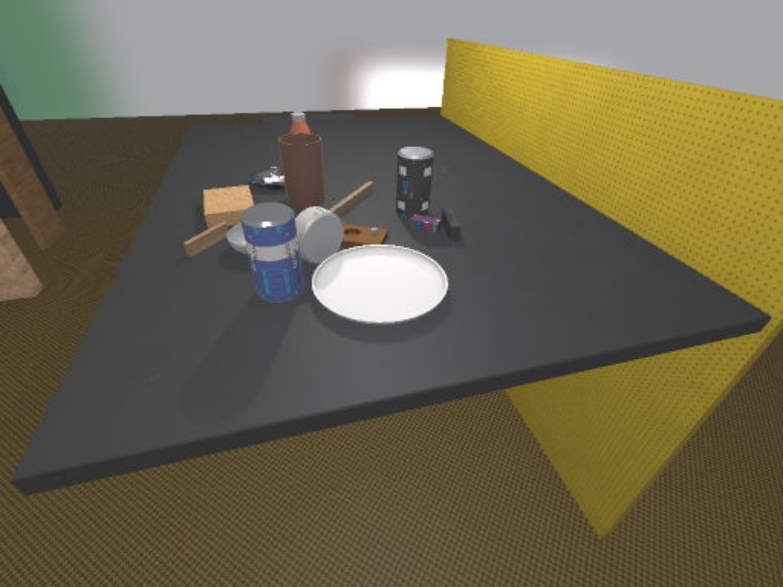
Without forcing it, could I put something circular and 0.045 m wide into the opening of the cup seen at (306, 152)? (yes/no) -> yes
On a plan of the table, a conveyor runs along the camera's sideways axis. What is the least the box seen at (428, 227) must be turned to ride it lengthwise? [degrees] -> 22
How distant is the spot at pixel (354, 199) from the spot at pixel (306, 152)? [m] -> 0.130
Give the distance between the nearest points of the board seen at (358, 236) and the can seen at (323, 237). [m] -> 0.016
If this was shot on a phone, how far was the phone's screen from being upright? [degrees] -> 37
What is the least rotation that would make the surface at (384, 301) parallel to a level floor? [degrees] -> 0
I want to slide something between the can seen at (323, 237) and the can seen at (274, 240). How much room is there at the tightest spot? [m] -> 0.020
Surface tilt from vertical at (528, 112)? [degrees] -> 0
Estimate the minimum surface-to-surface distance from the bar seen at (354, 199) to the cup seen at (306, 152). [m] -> 0.051
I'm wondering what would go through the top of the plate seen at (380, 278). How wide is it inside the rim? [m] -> 0.189
